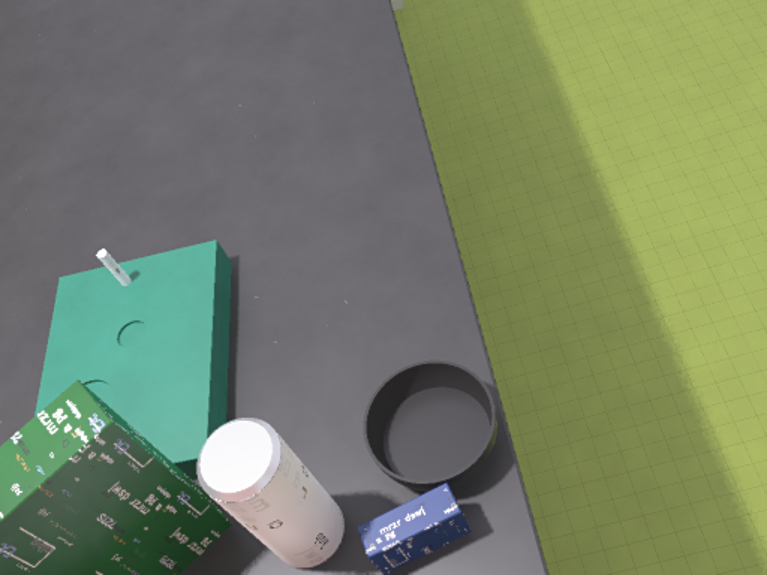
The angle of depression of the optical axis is 52°.
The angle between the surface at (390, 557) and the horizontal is 90°.
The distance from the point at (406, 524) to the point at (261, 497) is 10.7 cm.
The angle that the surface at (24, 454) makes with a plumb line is 90°.
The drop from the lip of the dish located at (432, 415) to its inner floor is 2.8 cm.
